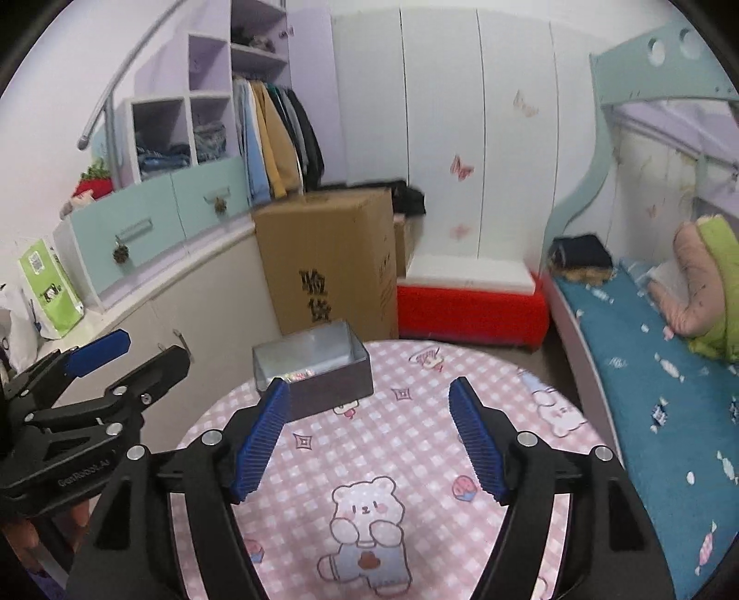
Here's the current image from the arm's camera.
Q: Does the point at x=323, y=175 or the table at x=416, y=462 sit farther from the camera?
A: point at x=323, y=175
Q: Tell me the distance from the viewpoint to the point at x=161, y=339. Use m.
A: 0.642
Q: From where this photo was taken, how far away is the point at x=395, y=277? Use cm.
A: 124.9
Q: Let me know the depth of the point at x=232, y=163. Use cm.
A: 91.2
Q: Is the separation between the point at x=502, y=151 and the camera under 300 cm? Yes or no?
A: yes
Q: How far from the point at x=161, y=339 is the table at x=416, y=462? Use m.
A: 0.738
